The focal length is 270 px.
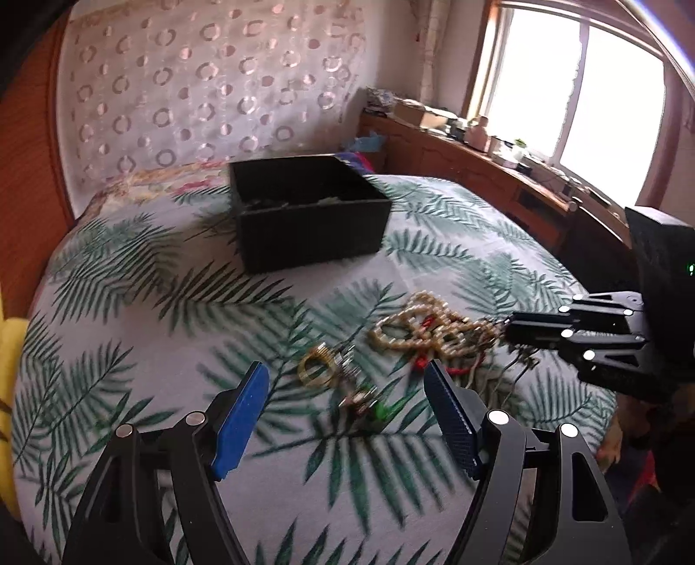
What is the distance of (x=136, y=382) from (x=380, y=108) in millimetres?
2306

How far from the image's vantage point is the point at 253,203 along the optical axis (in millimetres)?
267

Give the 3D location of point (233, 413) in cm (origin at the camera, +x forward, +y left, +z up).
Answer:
(7.7, 3.8, -3.9)

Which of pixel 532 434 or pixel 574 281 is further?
pixel 574 281

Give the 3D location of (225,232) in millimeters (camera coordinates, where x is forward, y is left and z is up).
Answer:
(242, 121, 63)

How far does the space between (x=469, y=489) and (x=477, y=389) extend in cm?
7.1

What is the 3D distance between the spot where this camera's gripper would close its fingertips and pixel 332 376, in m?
0.029

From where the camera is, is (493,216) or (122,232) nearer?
(122,232)

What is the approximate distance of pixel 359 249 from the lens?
0.237 meters

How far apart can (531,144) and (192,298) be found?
1.987m

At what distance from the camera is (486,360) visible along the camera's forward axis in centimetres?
17.9

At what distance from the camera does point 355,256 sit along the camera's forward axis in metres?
0.241

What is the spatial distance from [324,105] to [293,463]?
2.256m

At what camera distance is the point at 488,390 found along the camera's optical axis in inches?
6.30

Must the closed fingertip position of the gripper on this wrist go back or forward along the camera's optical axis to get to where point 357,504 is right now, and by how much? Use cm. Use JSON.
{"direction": "back", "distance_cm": 2.8}

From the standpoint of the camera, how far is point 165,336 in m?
0.151

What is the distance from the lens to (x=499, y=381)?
0.166 meters

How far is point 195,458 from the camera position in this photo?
5.3cm

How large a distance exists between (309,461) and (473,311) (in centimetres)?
17.8

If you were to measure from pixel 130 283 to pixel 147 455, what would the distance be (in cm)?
18.6

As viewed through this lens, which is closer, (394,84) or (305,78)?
(305,78)

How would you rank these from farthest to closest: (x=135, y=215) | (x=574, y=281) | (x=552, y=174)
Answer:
(x=552, y=174) > (x=574, y=281) > (x=135, y=215)

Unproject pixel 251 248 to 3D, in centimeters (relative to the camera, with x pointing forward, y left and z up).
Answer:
(18.5, 7.0, 3.5)

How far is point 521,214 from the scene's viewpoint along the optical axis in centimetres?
107.9

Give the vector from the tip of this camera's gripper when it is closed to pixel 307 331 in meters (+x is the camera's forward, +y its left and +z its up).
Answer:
(0.045, 0.026, 0.011)

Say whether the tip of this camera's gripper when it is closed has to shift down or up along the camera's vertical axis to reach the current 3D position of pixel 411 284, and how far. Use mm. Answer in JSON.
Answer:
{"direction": "up", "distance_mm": 45}

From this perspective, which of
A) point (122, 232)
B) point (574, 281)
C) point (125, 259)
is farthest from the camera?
point (574, 281)
